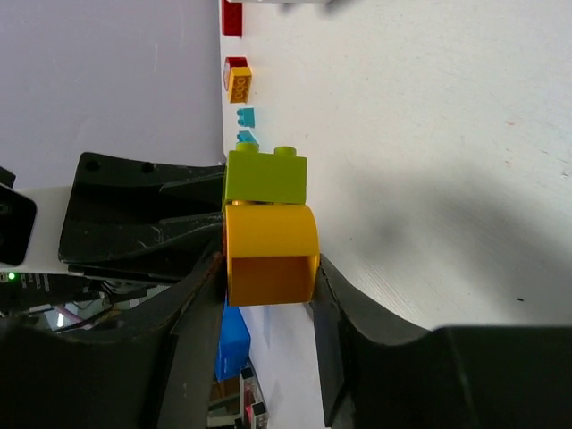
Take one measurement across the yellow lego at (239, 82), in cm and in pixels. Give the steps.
Real size ≈ 6.2 cm
Edges: (238, 101), (241, 67)
Size in pixels = √((241 − 238)² + (101 − 67)²) = 34 px
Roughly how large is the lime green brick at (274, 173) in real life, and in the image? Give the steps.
Real size ≈ 3.1 cm
Edges: (225, 173), (306, 173)
Size in pixels = 306 − 225 = 81 px
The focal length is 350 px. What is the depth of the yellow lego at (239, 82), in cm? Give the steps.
Depth = focal length × real size / size in pixels = 350 × 6.2 / 34 = 63.8 cm
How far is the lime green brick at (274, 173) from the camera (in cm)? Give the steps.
Depth = focal length × real size / size in pixels = 350 × 3.1 / 81 = 13.4 cm
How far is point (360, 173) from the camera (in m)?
0.339
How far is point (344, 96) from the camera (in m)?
0.343
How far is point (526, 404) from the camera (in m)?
0.030
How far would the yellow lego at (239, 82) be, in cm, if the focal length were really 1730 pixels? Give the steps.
Depth = focal length × real size / size in pixels = 1730 × 6.2 / 34 = 315.5 cm
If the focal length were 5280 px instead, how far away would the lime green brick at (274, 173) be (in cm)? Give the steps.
Depth = focal length × real size / size in pixels = 5280 × 3.1 / 81 = 202.1 cm
